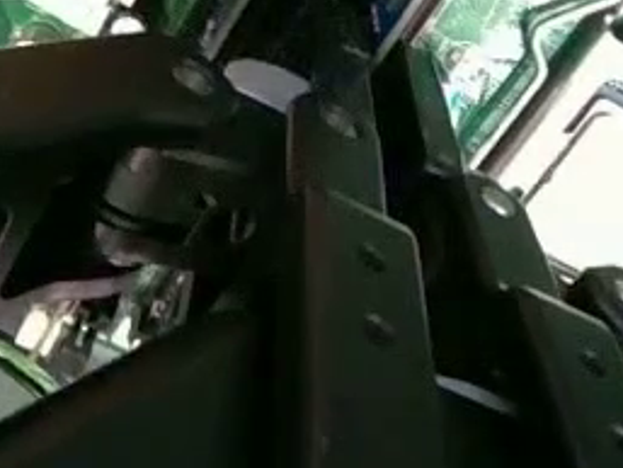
Pixel (170,27) lies at roughly seventeen centimetres from the camera.
Pixel (481,246) lies at roughly twelve centimetres from the camera.
Pixel (309,398) lies at roughly eight centimetres from the camera.
Pixel (359,250) lies at roughly ten centimetres from the camera.
